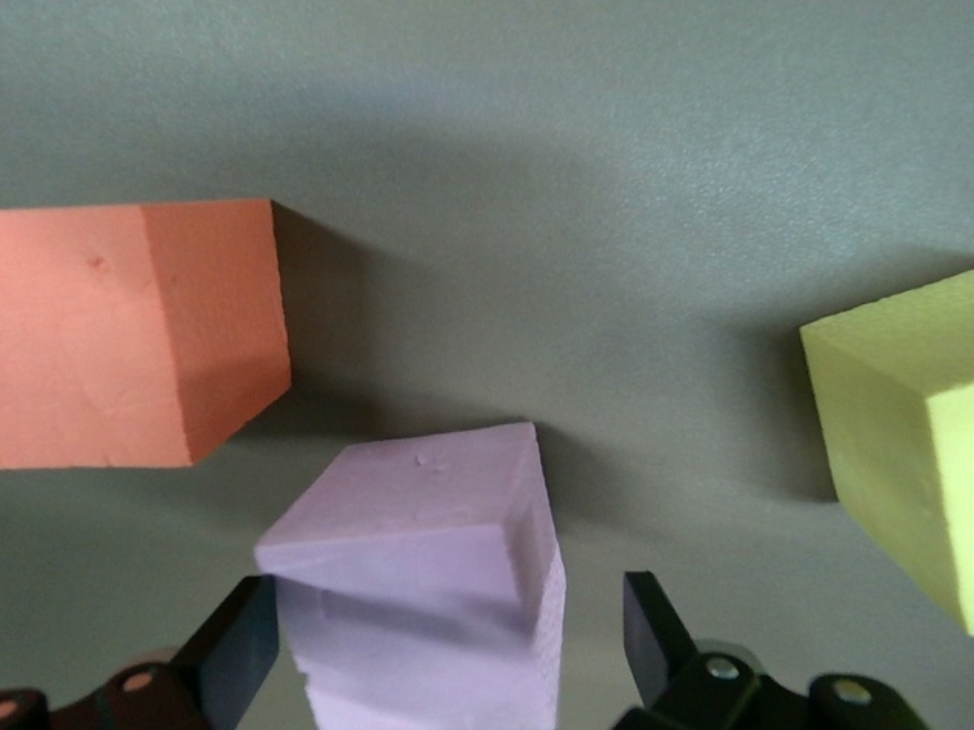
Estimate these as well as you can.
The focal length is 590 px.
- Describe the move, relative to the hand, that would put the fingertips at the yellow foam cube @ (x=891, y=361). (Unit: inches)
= 4.0 to the right, then 2.5 up, then 0.9 back
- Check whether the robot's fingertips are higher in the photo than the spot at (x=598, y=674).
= yes
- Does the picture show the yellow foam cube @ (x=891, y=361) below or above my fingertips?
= above
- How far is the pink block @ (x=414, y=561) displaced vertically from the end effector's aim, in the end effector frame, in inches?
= 0.7 up
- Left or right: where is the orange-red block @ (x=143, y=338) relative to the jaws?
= left
